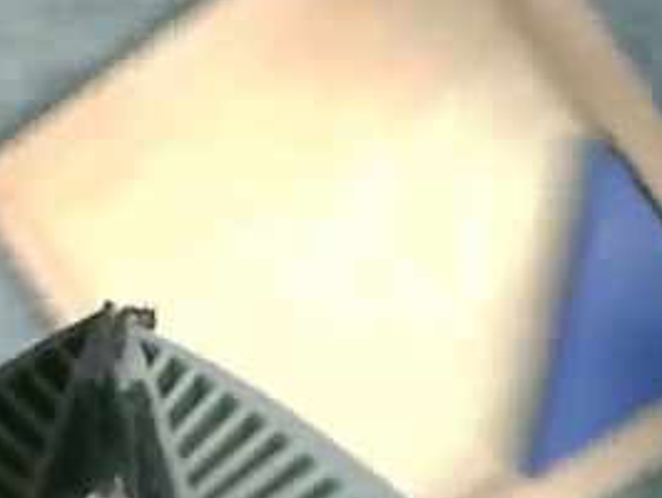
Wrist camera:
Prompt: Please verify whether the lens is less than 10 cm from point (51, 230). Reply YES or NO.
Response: NO

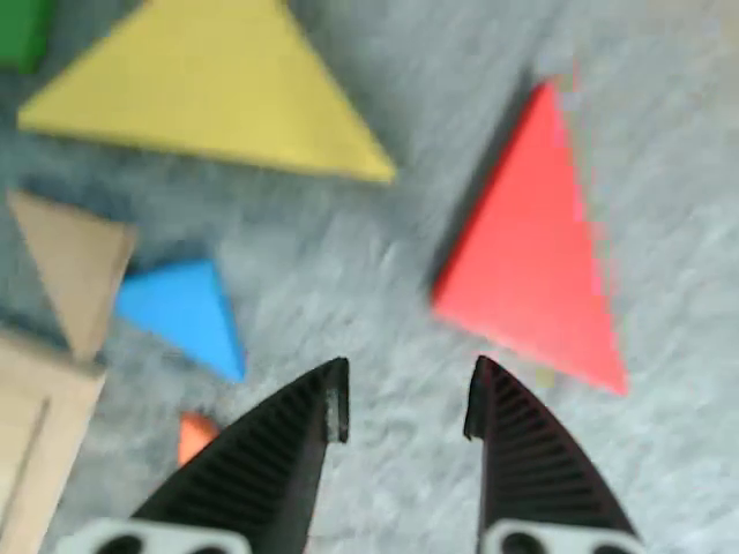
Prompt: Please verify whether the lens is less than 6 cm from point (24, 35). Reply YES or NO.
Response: NO

